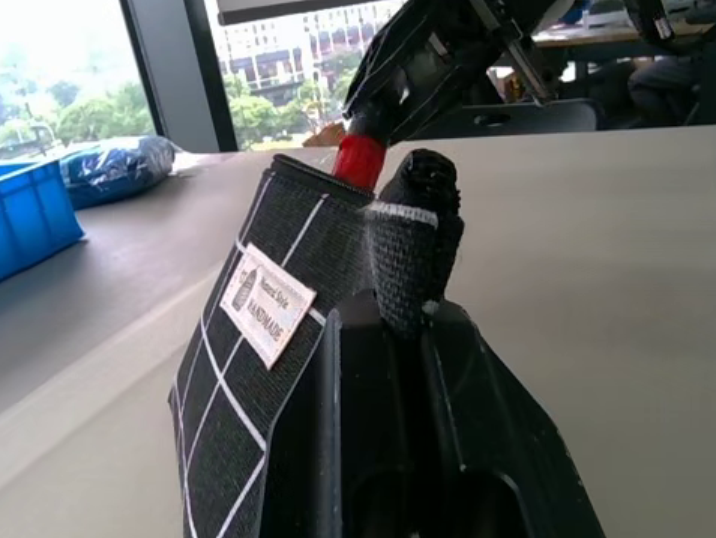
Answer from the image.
Is it the case that point [320, 320] lies farther from the camera than point [74, 420]?
Answer: no
is point [686, 235] behind point [418, 116] depth-wise
Answer: yes
Is point [356, 268] nearer than 9.1 centimeters to the camera or not?
Answer: no
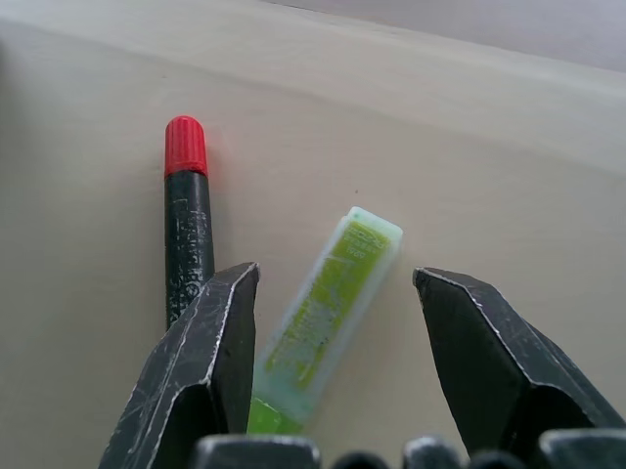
Is it the case that point [366, 111] lies farther from the camera than point [395, 280]?
Answer: yes
is point [460, 370] behind point [364, 268] depth-wise
Answer: no
Is point [176, 306] nearer than 30 centimeters to the camera or not?
Answer: yes
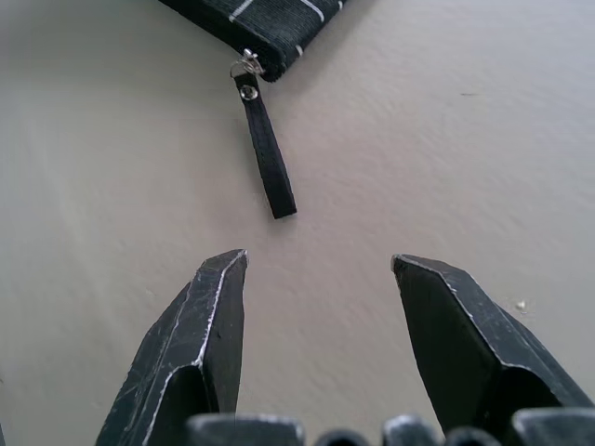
Is it the case that point [144, 278] lies farther from the camera than point [410, 35]?
Answer: no
is point [200, 174] behind point [494, 246] depth-wise
Answer: yes
Is point [147, 290] nearer than 22 centimeters to the camera or not?
Answer: yes
